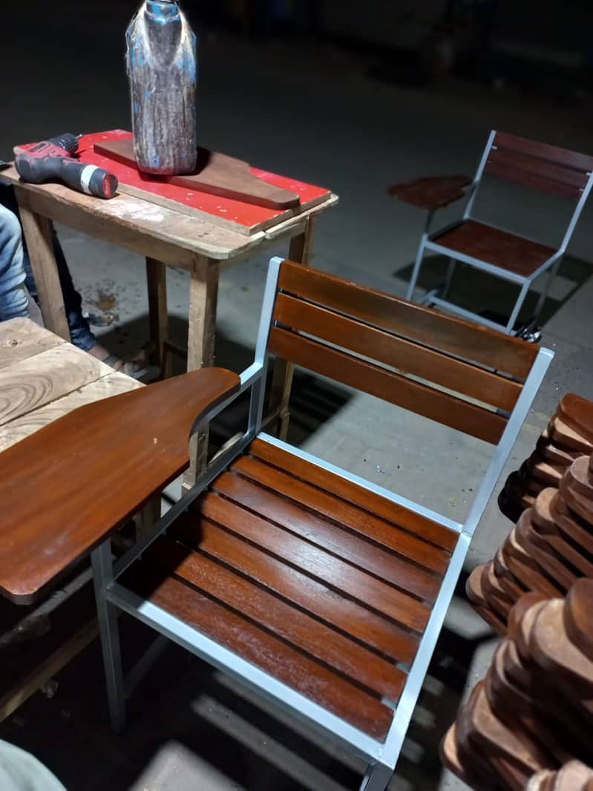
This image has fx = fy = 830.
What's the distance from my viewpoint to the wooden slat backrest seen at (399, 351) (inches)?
52.0
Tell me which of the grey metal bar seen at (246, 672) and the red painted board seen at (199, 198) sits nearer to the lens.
grey metal bar
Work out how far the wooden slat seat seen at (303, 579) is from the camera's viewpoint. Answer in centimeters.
124.3
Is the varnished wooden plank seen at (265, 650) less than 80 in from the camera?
yes
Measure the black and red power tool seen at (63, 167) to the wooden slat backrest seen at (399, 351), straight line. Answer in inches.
27.7
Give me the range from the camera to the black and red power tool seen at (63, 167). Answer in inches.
59.0
